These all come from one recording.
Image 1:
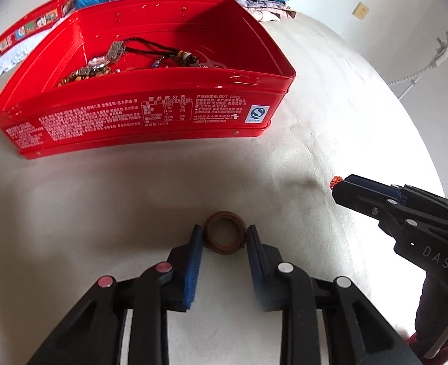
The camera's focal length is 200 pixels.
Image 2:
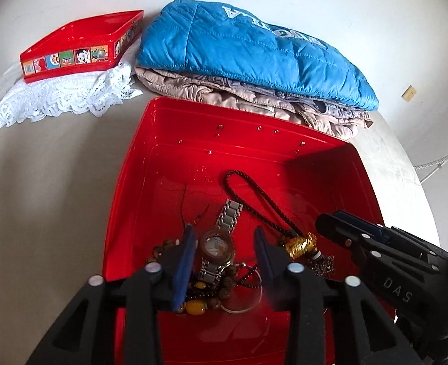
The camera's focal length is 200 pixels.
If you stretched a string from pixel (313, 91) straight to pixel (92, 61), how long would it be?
roughly 37.6 centimetres
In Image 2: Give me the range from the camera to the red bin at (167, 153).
roughly 21.3 centimetres
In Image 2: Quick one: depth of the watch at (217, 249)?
roughly 15.4 centimetres
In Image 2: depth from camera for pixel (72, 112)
roughly 20.9 centimetres
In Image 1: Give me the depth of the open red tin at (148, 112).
roughly 11.8 centimetres
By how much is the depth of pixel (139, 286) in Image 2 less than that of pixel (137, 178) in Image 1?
6.9 centimetres
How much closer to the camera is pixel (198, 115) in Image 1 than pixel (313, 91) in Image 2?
14.0 centimetres
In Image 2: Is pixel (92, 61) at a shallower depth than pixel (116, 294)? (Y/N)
N
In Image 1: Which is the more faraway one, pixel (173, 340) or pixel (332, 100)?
pixel (332, 100)
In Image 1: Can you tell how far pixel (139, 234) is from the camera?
roughly 11.8 centimetres
